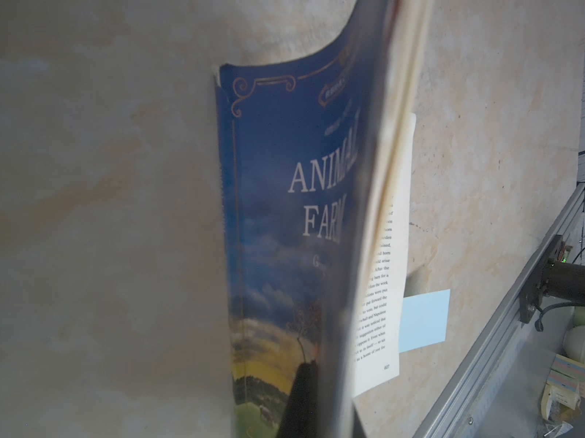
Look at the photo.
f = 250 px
Guess how far the point at (558,221) is from the lens. Use centimeters. Round it. Leave out the unit. Answer: 45
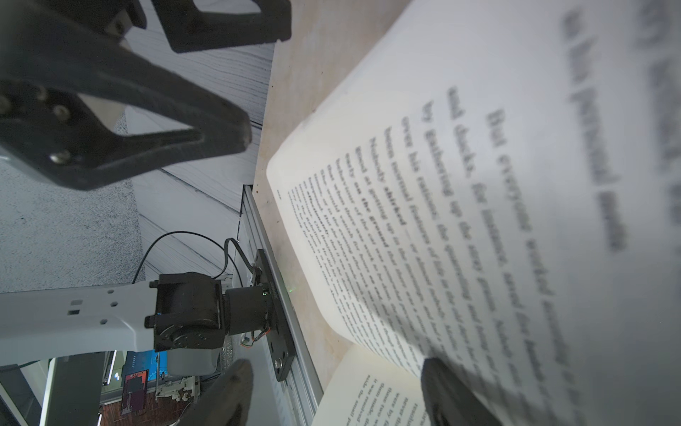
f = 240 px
Guess how far the point at (402,52) is from the lens. Use centimeters. Round it. Leave out the unit. Answer: 7
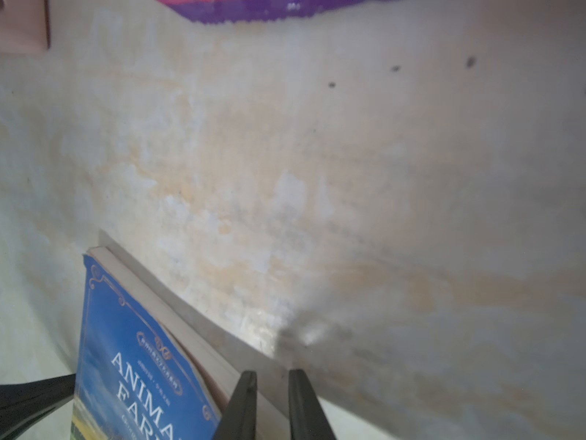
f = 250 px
Guess how far the point at (163,426) is from the lens. Use centimeters. Round it. Leave out the unit. Answer: 11
